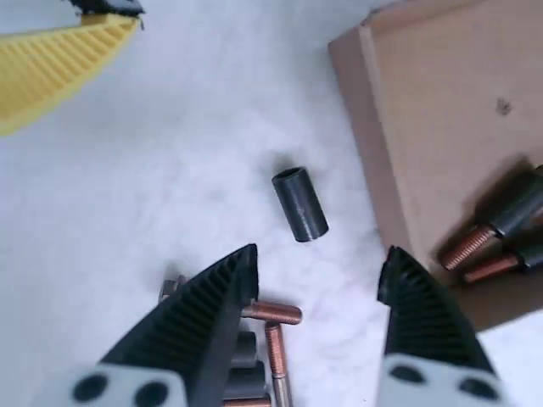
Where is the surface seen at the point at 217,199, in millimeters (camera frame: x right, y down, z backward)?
(-31, -2, -185)

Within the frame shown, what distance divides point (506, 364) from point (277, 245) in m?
0.18

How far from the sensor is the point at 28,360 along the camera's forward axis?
18.4cm

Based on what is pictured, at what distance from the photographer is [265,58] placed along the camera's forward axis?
17.4 cm

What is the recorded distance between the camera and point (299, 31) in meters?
0.17

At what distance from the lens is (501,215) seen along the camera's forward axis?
203 millimetres

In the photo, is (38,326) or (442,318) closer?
(442,318)

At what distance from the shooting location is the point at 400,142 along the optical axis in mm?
196

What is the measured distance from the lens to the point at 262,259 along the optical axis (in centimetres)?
19.7

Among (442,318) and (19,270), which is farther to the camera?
(19,270)

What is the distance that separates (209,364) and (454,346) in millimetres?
55

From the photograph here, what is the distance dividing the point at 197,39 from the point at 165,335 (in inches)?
5.02

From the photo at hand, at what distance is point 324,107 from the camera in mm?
184

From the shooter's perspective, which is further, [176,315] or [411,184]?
[411,184]

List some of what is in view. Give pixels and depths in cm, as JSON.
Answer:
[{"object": "loose black sleeve", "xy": [299, 204], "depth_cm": 17.8}, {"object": "cardboard box", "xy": [441, 119], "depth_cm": 19.8}]

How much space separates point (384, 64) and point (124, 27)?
11.8cm

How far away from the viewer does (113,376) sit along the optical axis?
0.246 ft

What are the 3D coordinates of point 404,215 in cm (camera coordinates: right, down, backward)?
(5.4, 0.5, -16.7)
